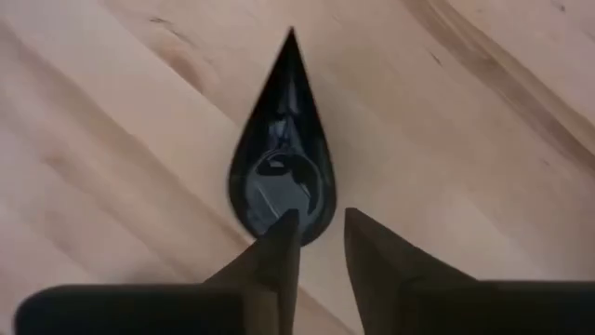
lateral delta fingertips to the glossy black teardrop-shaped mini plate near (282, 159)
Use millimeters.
Left: 16mm.
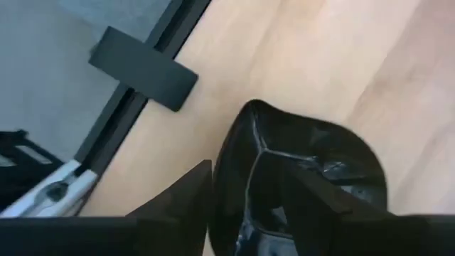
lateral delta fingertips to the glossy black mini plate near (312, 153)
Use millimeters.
Right: 29mm.
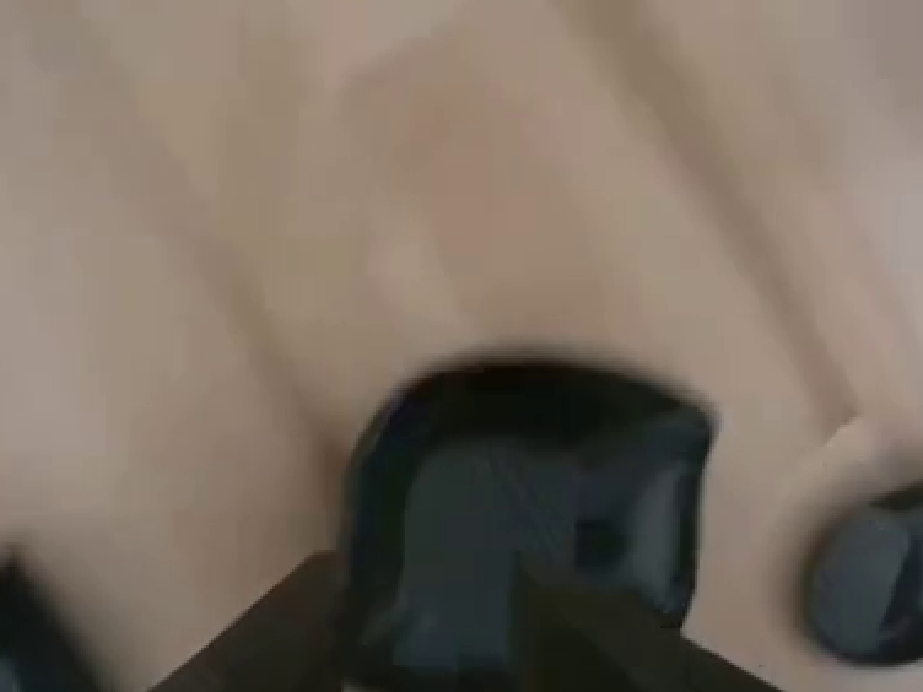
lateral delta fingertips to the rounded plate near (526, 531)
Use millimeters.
Right: 28mm.
